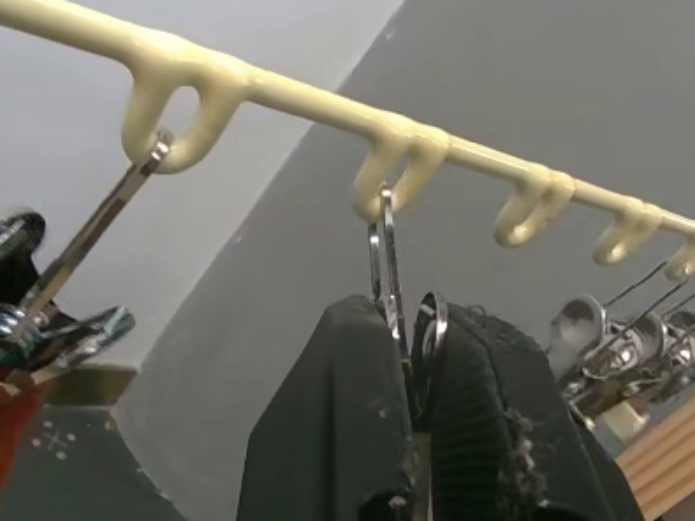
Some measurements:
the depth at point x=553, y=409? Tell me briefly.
Estimated at 2.8 inches.
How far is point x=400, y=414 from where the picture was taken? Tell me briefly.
Close to 2.7 inches.
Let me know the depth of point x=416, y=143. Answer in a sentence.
Point x=416, y=143 sits about 4.7 inches away.
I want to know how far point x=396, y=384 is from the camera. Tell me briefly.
2.8 inches or so.
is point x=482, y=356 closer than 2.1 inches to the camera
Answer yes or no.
no
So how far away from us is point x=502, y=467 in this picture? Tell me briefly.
Around 2.6 inches.
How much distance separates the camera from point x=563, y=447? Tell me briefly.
Roughly 2.6 inches from the viewpoint.
